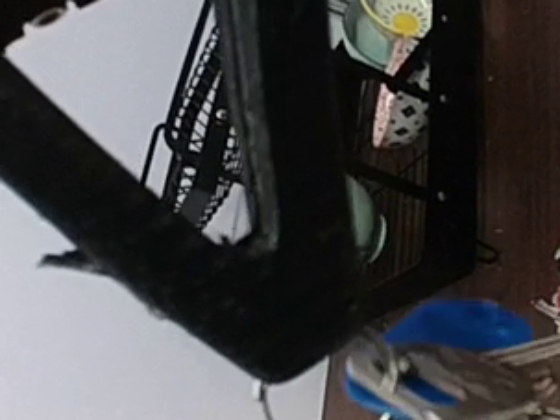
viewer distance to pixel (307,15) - 6.5 centimeters
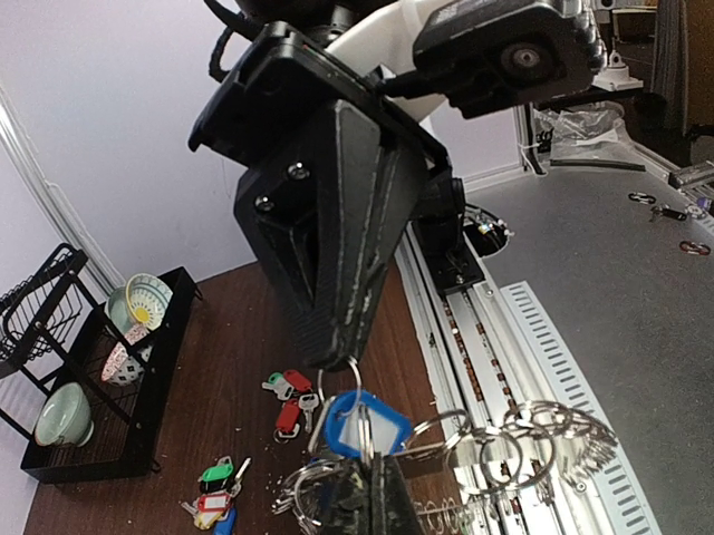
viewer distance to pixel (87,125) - 57.2 centimeters
